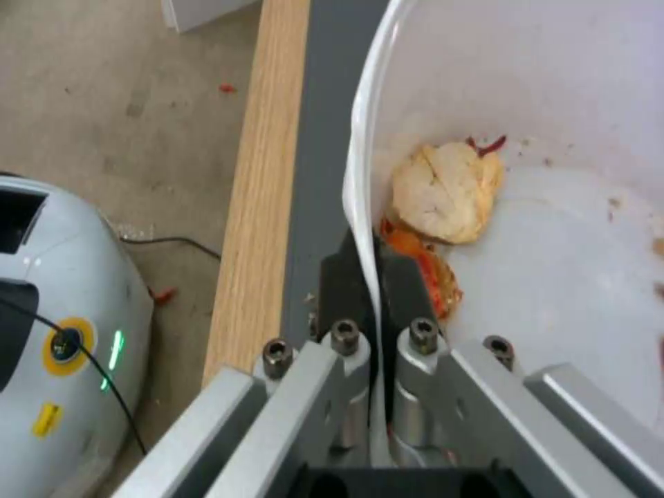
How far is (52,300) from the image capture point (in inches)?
24.93

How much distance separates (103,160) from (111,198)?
0.379 feet

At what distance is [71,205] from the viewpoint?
2.422 ft

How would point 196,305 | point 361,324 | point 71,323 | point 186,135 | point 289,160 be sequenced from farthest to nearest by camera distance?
point 186,135 > point 196,305 > point 71,323 > point 289,160 > point 361,324

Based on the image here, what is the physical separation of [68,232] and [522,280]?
2.747ft

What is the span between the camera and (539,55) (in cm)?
18.3

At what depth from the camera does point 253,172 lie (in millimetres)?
203

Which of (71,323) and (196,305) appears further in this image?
(196,305)

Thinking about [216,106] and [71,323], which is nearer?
[71,323]

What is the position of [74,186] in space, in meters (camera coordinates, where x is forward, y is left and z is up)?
(1.010, 0.788, 0.139)

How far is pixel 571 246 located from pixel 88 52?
1.524 m

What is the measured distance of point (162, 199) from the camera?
3.364ft

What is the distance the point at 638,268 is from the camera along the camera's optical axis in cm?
19.6

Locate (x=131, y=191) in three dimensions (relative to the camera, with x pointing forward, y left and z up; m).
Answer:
(1.023, 0.619, 0.129)

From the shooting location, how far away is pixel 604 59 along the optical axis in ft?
0.585

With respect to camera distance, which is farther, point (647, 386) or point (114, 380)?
point (114, 380)

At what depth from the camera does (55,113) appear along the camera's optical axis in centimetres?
109.3

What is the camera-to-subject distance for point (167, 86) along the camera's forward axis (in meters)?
1.181

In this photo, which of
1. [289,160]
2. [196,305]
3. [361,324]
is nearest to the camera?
[361,324]

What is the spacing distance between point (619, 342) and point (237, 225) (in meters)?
0.221

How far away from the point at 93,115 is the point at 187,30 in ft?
1.385

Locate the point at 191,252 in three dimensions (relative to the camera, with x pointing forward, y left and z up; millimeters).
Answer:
(975, 415, -12)

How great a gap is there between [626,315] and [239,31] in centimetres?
141.6
